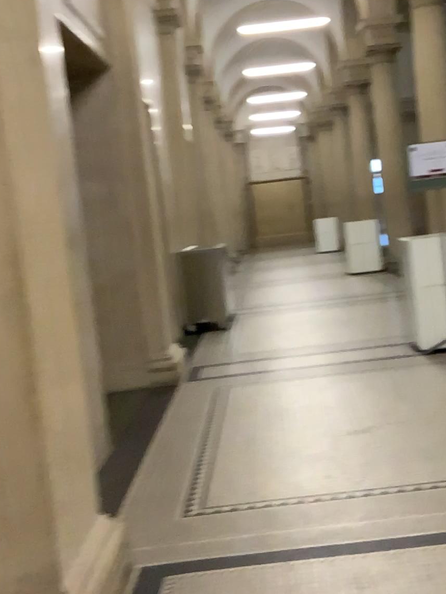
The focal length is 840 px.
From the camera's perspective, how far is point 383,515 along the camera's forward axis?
12.0ft

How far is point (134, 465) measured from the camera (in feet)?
15.9

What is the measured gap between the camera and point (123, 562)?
11.6 feet

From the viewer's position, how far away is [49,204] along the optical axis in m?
3.00

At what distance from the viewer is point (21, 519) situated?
280 centimetres

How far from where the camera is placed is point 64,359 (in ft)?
10.2

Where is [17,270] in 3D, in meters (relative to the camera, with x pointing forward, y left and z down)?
(2.72, 0.65, -0.09)

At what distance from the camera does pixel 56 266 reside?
10.1ft

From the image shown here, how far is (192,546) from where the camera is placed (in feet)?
11.8

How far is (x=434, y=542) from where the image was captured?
332 cm
